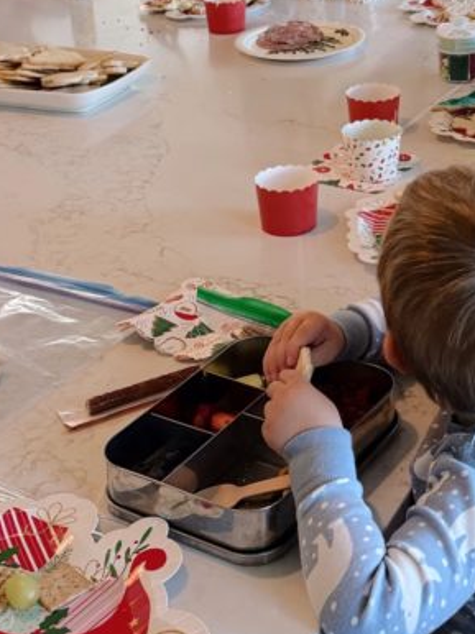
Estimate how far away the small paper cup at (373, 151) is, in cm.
152.6
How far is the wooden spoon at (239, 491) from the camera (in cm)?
99.2
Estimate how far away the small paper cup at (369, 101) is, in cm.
171.2
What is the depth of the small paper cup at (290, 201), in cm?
141.1
